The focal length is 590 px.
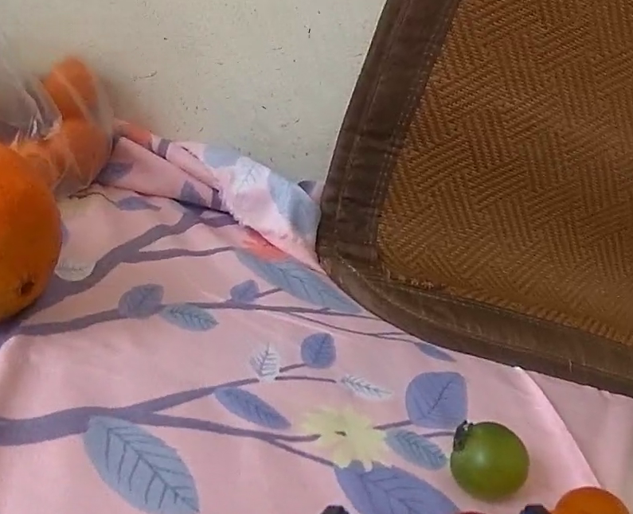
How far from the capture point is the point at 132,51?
0.323 meters

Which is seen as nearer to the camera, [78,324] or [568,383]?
[78,324]

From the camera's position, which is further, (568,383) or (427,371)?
(568,383)

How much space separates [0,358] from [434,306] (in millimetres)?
214

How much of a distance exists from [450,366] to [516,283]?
0.366 ft

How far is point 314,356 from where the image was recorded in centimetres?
24.7

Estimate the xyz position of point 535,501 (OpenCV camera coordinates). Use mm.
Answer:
(84, 95, 205)

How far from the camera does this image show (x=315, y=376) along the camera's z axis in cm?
23.5

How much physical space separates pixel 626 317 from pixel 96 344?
344 mm

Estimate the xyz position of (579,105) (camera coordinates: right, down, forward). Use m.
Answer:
(0.150, -0.097, 0.323)

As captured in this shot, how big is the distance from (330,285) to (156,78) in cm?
16.1

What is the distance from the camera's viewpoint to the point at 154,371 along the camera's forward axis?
0.673ft

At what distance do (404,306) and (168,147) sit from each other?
0.161m

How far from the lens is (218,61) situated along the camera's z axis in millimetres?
329

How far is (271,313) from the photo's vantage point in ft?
0.866

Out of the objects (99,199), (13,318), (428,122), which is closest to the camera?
(13,318)

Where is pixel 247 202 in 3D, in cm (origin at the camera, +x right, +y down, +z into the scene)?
(-3.9, -3.1, 32.7)

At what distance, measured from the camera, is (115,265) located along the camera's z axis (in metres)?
0.256

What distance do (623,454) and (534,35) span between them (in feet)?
0.775

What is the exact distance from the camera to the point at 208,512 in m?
0.160

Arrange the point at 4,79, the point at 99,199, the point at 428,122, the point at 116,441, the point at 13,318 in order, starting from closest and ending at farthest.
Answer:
1. the point at 116,441
2. the point at 13,318
3. the point at 4,79
4. the point at 99,199
5. the point at 428,122

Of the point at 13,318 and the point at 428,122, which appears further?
the point at 428,122

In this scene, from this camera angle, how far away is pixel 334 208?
0.354 meters
